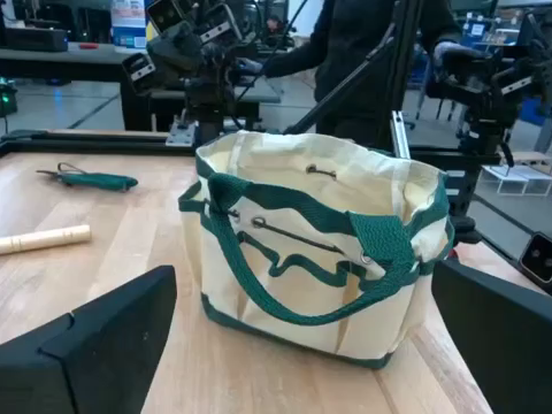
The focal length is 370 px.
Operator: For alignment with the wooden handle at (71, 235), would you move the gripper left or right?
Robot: From what I can see, left.
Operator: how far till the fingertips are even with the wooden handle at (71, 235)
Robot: I'd say 28.3 centimetres.
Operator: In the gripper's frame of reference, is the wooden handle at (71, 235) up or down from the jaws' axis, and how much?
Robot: The gripper should go 11.3 centimetres down.
